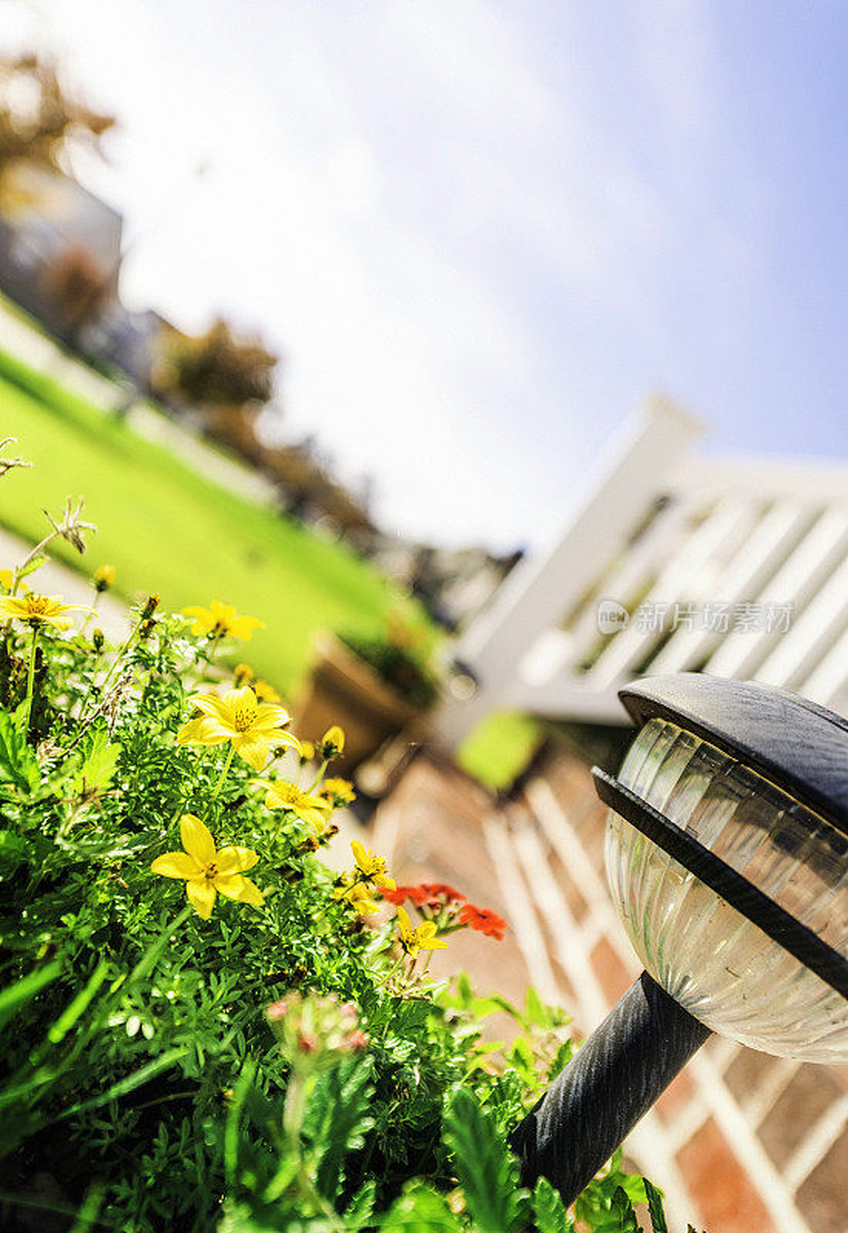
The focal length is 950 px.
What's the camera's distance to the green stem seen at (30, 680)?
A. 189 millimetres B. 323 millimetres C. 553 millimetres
B

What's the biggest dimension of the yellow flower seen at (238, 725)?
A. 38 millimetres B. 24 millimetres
A

